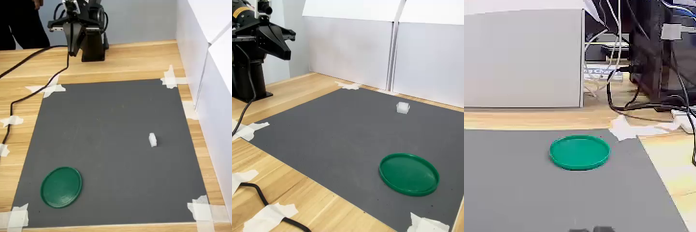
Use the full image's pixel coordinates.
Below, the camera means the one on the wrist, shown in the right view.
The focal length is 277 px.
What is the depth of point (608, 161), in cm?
36.5
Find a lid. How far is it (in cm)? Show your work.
Pixel: (580, 151)
Edge pixels: (549, 152), (610, 152)
Apparent size = 610 - 549 = 61 px
Actual size ≈ 8.6 cm
Depth = focal length · actual size / apparent size = 277 · 8.6 / 61 = 39.1 cm
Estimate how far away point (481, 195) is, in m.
0.276
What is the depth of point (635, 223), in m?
0.243
